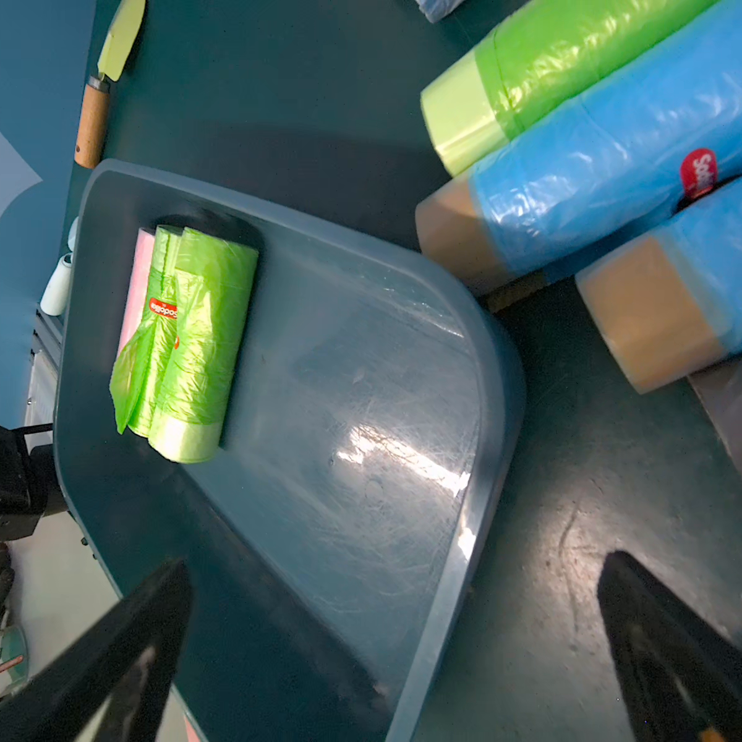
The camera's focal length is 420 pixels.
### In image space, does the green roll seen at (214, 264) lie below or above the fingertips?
Above

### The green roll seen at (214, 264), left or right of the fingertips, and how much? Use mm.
110 mm left

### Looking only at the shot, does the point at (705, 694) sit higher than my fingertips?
Nope

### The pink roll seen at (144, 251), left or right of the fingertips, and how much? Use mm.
186 mm left

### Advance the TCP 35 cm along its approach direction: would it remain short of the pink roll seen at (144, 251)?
Nope

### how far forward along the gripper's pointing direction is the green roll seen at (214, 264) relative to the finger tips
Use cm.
20.0 cm

